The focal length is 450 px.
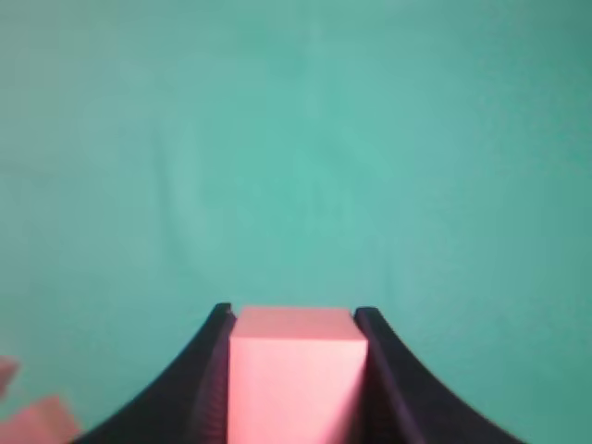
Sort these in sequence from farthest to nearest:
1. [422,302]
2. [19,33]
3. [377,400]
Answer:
[19,33]
[422,302]
[377,400]

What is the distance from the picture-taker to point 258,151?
31.3 centimetres

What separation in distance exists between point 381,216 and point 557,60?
0.162 m

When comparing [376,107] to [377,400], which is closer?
[377,400]

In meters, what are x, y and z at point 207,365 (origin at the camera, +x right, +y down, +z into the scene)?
(-0.017, 0.030, 0.086)

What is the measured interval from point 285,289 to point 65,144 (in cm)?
18.4

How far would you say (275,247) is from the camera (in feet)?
0.996

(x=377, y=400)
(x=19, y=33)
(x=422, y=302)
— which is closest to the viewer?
(x=377, y=400)

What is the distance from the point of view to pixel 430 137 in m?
0.309

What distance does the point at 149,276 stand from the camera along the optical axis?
0.305 meters

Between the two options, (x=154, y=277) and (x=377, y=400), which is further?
(x=154, y=277)

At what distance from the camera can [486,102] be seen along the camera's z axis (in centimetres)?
31.1

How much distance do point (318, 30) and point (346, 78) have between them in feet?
0.132

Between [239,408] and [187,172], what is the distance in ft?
0.790

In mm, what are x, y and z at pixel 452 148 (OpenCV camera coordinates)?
(104, -38, 307)

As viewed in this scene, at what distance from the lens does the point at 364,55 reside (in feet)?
1.045

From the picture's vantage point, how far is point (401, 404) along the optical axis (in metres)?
0.075

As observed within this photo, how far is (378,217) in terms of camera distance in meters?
0.303

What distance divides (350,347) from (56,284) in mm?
272

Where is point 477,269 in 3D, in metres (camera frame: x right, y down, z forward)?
(0.116, 0.042, 0.296)

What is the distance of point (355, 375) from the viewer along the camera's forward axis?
0.091 metres

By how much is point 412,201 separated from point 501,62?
0.378 feet
